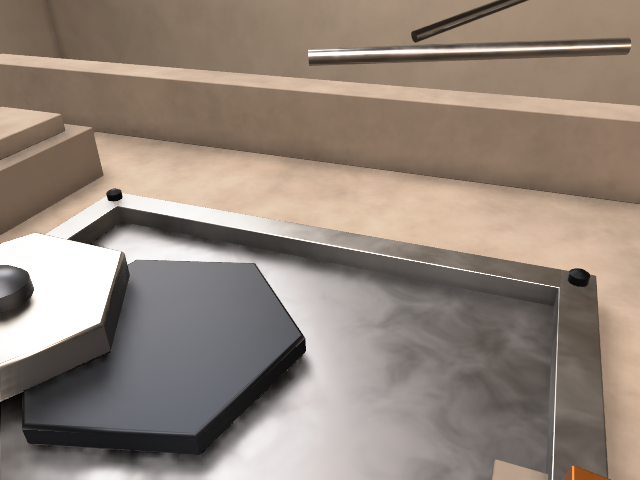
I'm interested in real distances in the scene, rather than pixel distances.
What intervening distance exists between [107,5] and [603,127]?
105.00 inches

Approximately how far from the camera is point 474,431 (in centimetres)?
47.8

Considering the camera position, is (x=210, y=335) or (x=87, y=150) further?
(x=87, y=150)

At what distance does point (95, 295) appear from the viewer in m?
0.55

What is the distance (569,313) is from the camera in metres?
0.57

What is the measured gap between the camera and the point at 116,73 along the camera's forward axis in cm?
110.4

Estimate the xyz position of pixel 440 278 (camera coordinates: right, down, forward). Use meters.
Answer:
(0.144, 0.046, 0.661)

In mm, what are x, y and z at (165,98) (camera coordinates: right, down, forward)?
(-303, -278, 1084)

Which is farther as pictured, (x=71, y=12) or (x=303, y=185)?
(x=71, y=12)

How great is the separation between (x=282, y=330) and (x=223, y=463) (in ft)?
0.48

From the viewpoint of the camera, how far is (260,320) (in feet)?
1.88

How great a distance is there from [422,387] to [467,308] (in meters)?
0.14

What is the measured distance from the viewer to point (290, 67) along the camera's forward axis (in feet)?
8.48

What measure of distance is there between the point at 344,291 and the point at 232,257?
165 mm

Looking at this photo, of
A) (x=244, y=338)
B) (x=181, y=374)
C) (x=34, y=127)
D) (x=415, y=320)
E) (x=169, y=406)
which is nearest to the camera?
(x=169, y=406)

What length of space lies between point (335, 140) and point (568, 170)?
1.278 feet

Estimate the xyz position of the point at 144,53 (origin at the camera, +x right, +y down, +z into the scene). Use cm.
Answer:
(-90.3, -95.9, 284.3)

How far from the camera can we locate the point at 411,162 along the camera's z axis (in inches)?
37.78

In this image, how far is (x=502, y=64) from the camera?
224.1cm

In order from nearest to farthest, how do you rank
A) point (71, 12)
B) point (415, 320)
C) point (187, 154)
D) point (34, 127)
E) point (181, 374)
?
point (181, 374) < point (415, 320) < point (34, 127) < point (187, 154) < point (71, 12)

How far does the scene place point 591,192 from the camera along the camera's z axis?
87.2cm

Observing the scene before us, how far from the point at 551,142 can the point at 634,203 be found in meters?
0.16

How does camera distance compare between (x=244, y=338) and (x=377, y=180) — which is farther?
(x=377, y=180)
